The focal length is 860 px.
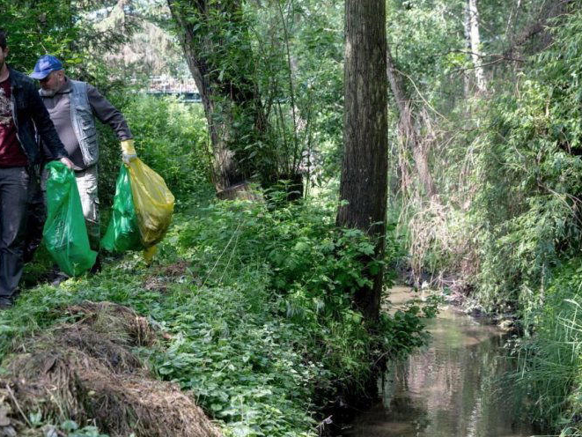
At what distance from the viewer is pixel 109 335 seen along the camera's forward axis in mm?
4805

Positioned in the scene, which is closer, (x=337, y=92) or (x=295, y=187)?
(x=295, y=187)

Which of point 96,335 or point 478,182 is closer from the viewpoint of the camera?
point 96,335

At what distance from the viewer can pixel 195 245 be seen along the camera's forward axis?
8.64 meters

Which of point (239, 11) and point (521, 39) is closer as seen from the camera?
point (239, 11)

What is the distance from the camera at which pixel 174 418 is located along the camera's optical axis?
433 cm

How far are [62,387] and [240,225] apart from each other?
3.94 meters

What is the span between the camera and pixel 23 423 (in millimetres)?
3510

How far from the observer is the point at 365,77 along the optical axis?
8086 mm

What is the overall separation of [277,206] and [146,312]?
3272mm

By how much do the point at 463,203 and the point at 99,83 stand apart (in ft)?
18.7

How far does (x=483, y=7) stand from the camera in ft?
84.0

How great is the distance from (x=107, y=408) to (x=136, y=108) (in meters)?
18.1

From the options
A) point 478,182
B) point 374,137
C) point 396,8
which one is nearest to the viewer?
point 374,137

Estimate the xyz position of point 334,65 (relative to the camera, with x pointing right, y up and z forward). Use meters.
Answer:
(0.65, 2.32, 13.10)

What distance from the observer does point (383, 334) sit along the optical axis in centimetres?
818

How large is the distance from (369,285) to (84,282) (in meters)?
2.60

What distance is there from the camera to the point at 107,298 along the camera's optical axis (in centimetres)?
567

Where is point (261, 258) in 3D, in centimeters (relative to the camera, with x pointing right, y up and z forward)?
(-25, -35, 743)

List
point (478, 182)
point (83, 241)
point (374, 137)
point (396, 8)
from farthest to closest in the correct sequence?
point (396, 8) → point (478, 182) → point (374, 137) → point (83, 241)

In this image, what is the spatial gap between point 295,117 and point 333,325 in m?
3.19

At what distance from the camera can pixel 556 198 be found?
1020 cm

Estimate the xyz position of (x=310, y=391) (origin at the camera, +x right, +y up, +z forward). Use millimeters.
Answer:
(135, -1211, 6027)
